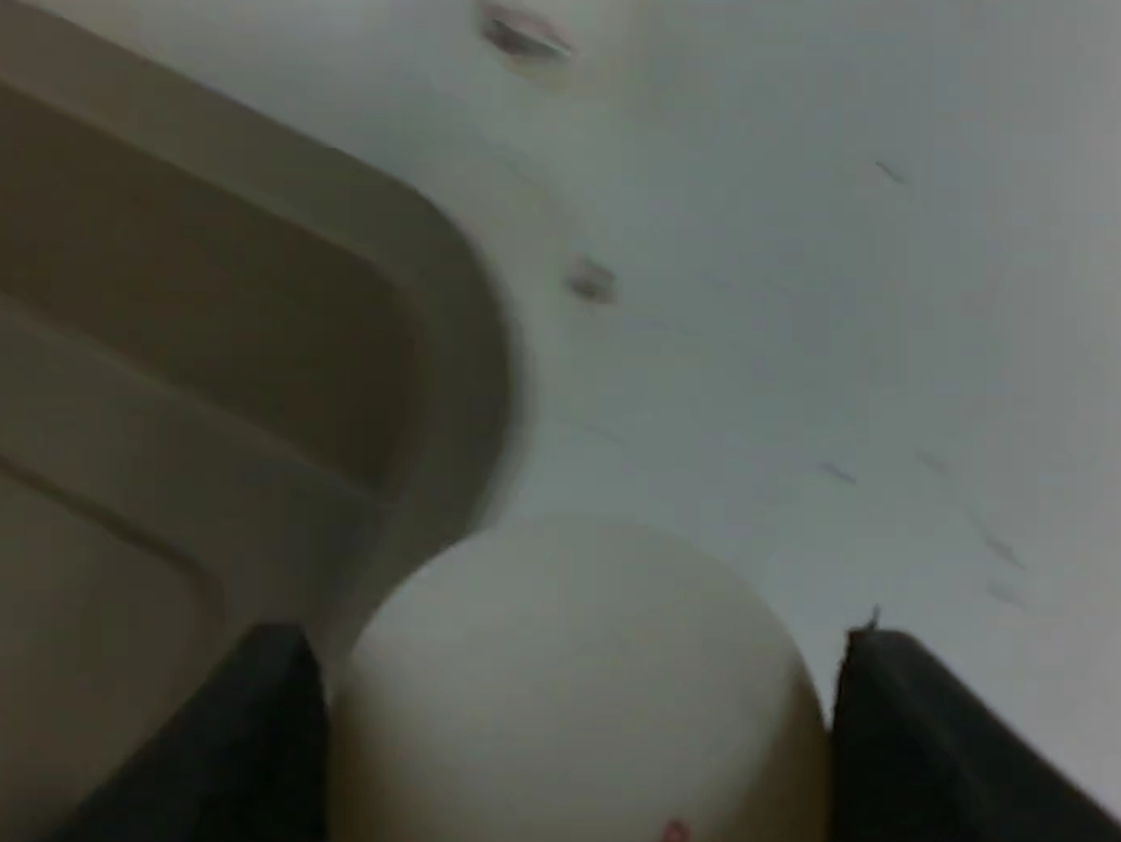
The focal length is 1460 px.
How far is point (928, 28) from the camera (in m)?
0.32
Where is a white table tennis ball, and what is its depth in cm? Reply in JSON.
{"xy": [577, 748], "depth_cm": 10.0}
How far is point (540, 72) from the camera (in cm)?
32.0
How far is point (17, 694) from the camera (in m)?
0.29
